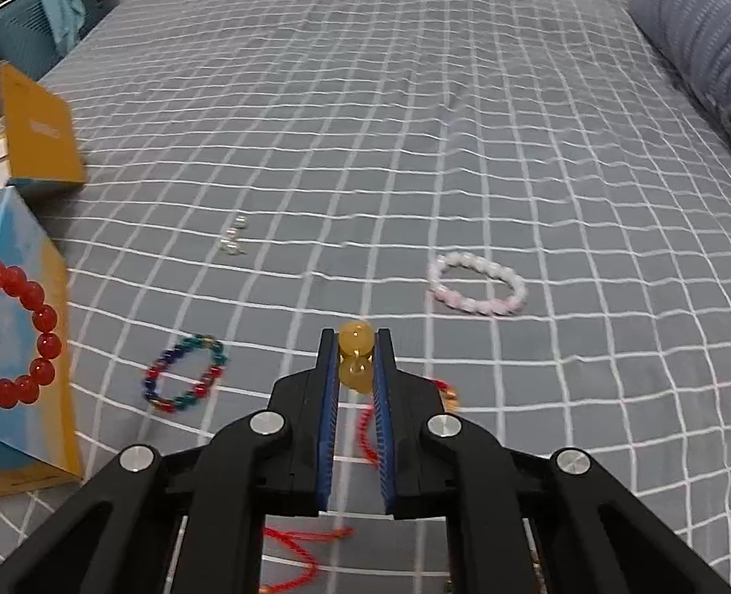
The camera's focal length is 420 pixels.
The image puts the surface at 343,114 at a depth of 50.6 cm.
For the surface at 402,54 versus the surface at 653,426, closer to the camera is the surface at 653,426.
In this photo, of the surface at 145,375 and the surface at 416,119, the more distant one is the surface at 416,119.
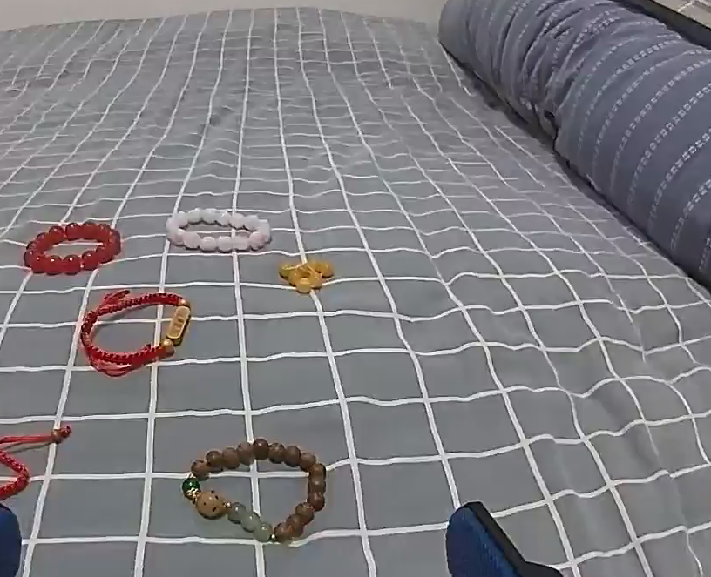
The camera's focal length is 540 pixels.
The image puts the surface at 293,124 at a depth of 67.0 cm.
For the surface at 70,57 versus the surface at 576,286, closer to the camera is the surface at 576,286.
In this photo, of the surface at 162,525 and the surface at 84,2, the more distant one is the surface at 84,2.
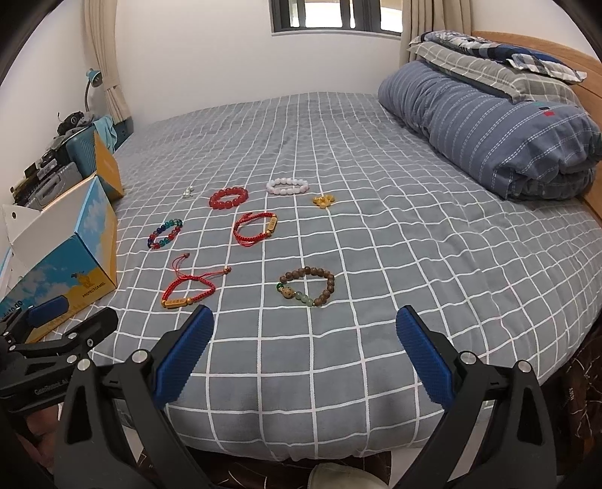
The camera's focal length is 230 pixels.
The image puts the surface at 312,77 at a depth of 98.7 cm.
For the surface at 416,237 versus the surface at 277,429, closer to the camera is the surface at 277,429.
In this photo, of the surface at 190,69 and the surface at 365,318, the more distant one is the surface at 190,69.
